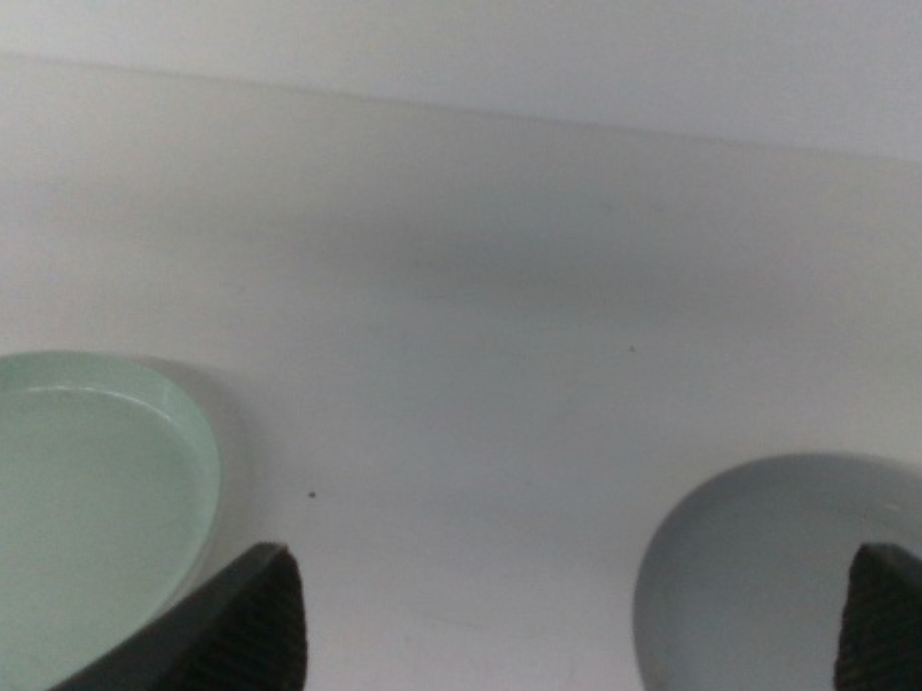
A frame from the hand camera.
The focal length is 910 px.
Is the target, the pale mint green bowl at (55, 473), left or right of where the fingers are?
left
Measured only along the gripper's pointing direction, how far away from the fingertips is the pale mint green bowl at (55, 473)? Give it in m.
0.287 m
